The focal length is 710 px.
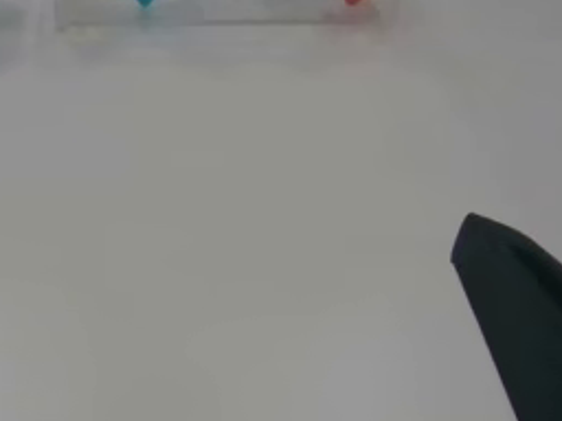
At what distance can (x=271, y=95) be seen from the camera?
45.1cm

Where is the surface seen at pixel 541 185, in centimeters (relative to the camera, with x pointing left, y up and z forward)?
(-13.2, 1.2, 41.2)

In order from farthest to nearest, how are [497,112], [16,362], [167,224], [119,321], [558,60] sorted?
1. [558,60]
2. [497,112]
3. [167,224]
4. [119,321]
5. [16,362]

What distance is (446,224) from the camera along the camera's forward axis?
374mm

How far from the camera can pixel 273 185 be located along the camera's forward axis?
0.381 meters

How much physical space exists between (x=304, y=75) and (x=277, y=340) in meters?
0.224

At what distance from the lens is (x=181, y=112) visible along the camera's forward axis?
42.4cm

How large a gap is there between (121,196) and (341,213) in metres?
0.110

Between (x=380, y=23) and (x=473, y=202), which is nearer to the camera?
(x=473, y=202)

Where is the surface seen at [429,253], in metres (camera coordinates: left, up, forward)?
(-0.067, -0.021, 0.356)

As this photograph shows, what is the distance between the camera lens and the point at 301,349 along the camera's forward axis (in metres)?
0.297

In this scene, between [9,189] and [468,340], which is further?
[9,189]

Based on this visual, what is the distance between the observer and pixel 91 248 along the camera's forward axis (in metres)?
0.324

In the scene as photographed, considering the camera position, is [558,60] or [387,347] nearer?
[387,347]

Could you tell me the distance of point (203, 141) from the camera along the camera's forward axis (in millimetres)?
404

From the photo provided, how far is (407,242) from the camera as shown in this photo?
0.361m

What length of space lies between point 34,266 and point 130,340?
6.3 centimetres

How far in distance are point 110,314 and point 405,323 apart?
12.5 cm

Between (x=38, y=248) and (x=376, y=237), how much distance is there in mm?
162

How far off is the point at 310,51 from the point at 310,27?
0.114 ft

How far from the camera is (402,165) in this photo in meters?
0.411

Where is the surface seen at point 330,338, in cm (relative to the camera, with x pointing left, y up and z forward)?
(-1.9, -5.4, 30.4)

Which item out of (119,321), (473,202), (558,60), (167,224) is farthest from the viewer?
(558,60)
